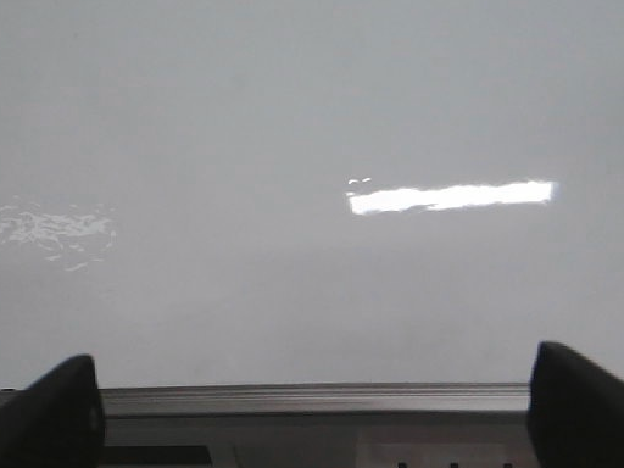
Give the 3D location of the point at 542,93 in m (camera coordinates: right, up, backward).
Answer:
(0.139, 0.085, -0.360)

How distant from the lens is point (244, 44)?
39.0cm

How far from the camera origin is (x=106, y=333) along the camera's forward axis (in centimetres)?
41.1

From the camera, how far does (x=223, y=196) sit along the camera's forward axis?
395mm

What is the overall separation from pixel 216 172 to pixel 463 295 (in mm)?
178

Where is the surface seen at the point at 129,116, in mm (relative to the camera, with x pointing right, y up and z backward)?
(-123, 79, -405)

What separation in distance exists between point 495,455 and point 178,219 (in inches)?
11.34

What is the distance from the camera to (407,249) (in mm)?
376

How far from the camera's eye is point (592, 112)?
35.6 cm

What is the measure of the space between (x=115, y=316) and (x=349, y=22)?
24.9 centimetres

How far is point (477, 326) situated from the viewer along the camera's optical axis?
370mm

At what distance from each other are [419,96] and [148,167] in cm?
18.5

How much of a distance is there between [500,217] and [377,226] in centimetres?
7.5

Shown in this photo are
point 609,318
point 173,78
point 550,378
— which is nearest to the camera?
point 550,378

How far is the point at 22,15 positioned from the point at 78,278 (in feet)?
0.61

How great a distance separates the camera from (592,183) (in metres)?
0.36

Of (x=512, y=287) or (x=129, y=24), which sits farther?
(x=129, y=24)

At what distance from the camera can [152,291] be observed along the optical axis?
40.5cm

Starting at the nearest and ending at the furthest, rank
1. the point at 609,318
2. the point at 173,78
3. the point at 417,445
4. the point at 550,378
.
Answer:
the point at 550,378, the point at 609,318, the point at 173,78, the point at 417,445

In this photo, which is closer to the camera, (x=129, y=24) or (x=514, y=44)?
(x=514, y=44)

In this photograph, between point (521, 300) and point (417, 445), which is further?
point (417, 445)

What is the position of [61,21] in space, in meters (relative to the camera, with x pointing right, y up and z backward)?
(-0.171, 0.145, -0.411)

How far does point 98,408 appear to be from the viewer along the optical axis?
11.6cm
